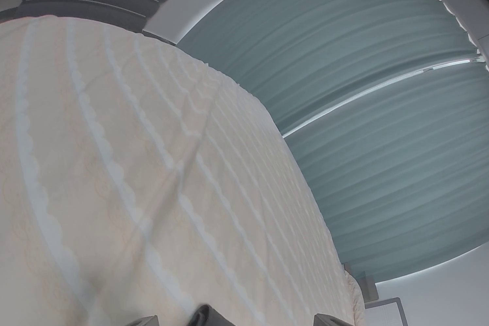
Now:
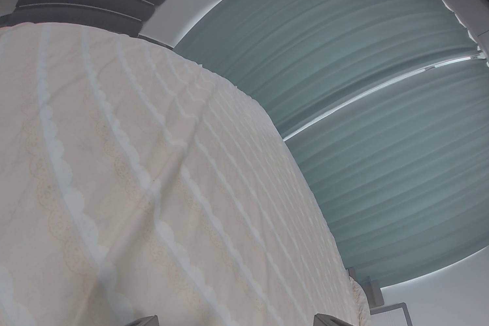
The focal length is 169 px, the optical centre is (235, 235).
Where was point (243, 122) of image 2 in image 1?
[244, 119]
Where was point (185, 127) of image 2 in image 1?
[198, 121]
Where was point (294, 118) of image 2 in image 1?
[291, 116]
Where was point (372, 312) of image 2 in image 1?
[366, 306]
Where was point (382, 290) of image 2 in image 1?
[377, 285]
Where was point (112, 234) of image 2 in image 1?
[146, 199]
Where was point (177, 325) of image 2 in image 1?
[196, 278]
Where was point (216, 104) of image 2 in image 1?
[221, 102]
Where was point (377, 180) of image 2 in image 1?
[372, 178]
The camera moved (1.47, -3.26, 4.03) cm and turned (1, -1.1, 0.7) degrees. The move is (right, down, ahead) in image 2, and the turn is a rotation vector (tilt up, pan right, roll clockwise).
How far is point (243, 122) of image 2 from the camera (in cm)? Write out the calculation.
In image 1: (244, 119)
Lens distortion: too large to triangulate
Depth by eye: about 50.9 cm
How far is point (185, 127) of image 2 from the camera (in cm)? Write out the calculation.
In image 1: (198, 121)
Lens distortion: too large to triangulate
Depth by eye: about 25.0 cm
